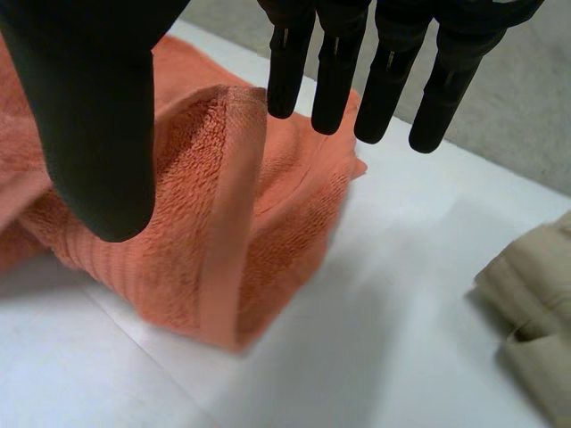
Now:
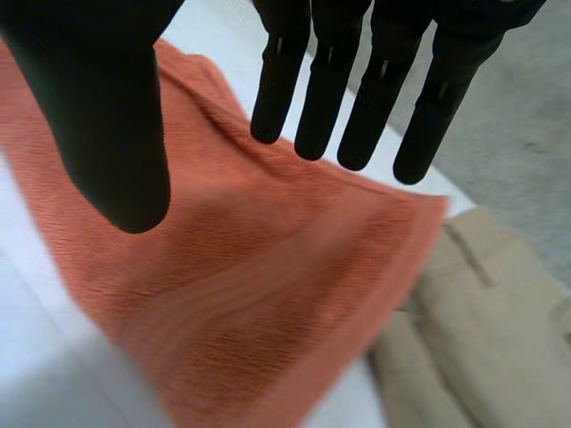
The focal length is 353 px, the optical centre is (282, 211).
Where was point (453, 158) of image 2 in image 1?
[516, 152]
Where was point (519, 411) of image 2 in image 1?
out of view
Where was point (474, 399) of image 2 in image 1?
out of view
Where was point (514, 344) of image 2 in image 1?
out of view
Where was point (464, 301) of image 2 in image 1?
out of view
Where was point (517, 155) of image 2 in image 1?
out of view
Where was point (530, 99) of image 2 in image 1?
out of view
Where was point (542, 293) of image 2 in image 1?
out of view
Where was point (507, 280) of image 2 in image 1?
out of view
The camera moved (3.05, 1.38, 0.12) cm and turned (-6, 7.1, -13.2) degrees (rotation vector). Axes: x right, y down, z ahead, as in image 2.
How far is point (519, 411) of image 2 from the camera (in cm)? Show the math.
Match in image 1: out of view, so can't triangulate
Depth by eye ≈ 16.5 cm
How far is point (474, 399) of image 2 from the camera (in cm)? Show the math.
Match in image 1: out of view, so can't triangulate
Depth by eye ≈ 16.9 cm
